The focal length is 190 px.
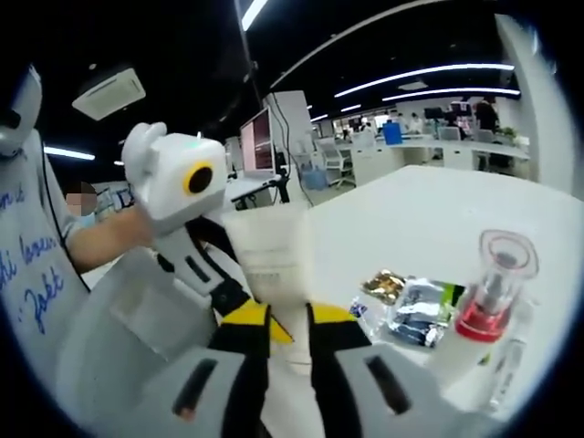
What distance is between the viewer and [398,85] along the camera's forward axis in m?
4.131

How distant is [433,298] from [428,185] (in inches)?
22.10

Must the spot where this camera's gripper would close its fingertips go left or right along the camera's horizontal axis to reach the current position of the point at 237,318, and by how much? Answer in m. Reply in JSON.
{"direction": "left", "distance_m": 0.039}

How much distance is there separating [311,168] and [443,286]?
3917mm

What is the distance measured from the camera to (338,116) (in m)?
5.324

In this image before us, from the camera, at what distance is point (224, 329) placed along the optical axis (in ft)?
0.241

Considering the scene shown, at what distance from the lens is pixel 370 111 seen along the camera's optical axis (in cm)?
489.8

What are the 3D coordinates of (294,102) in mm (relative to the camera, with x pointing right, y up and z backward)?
(96, 3016, -4382)

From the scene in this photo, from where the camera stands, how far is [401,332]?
16.9 centimetres

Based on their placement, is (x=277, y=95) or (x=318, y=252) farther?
(x=277, y=95)

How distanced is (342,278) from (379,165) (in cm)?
265.3

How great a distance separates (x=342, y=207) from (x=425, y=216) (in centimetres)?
26.9

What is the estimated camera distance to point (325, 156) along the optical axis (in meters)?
3.528

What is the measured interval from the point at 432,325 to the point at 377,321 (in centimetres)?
7.6

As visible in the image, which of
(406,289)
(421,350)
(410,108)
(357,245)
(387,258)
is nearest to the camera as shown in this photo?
(421,350)

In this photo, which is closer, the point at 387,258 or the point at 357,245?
the point at 387,258

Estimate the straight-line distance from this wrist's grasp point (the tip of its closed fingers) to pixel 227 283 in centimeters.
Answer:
5.9

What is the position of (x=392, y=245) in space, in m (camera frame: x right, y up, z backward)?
(0.205, -0.057, -0.343)

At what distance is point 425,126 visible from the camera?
12.824 feet

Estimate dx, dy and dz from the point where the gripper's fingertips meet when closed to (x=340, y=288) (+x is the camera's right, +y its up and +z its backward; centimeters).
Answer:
(6.8, -5.8, -15.5)

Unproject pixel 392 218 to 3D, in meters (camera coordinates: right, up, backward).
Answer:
(0.262, -0.002, -0.442)

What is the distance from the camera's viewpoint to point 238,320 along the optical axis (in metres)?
0.085

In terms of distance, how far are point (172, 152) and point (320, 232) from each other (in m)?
0.414

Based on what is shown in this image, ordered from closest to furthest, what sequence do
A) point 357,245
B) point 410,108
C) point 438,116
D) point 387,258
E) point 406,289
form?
point 406,289, point 387,258, point 357,245, point 438,116, point 410,108

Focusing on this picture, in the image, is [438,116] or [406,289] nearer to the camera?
[406,289]

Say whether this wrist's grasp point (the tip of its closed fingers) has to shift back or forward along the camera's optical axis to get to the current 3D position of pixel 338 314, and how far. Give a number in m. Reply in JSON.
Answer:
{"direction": "back", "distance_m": 0.038}

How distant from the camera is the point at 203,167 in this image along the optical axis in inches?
4.71
